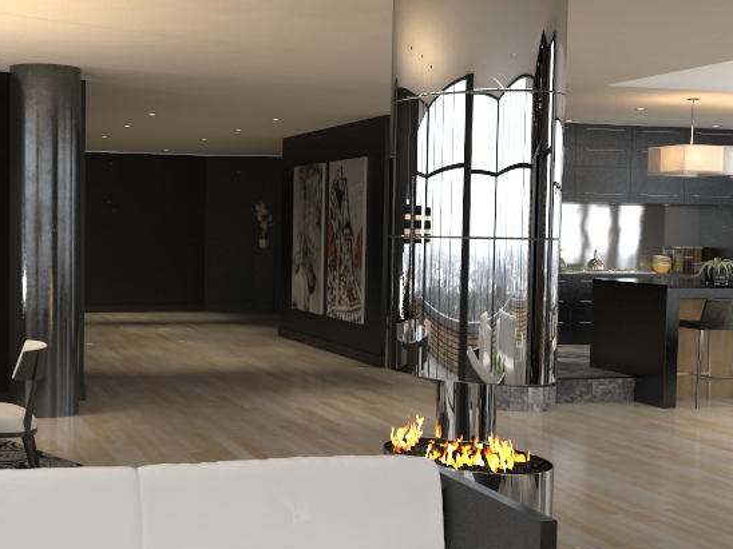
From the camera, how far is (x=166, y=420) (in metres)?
9.06

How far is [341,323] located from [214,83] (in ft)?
15.2

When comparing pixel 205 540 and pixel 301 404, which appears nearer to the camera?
pixel 205 540

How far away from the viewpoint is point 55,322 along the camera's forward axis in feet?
29.4

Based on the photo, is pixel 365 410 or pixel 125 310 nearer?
pixel 365 410

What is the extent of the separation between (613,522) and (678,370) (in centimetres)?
515

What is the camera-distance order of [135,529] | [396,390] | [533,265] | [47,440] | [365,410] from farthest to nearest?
[396,390] → [365,410] → [47,440] → [533,265] → [135,529]

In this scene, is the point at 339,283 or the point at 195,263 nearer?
the point at 339,283

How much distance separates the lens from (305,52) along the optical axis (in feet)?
27.2

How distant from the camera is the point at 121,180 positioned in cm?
1988

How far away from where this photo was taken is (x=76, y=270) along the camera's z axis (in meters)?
9.14

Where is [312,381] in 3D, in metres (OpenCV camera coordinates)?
(-0.54, 1.05, 11.60)

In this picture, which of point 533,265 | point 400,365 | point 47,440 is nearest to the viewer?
point 533,265

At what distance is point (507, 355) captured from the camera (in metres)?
4.84

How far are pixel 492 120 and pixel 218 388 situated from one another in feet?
21.7

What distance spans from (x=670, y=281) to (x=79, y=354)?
5.44 metres

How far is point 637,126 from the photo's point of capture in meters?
13.9

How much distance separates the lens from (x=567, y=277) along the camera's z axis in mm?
13626

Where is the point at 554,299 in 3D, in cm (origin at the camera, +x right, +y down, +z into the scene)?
(76, 11, 492)

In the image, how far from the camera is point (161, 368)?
12.3 metres

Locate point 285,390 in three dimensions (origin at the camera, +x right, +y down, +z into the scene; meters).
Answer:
(-0.75, 1.08, 10.89)

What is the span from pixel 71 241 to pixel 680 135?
7853 millimetres

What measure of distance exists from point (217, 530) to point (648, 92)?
810cm
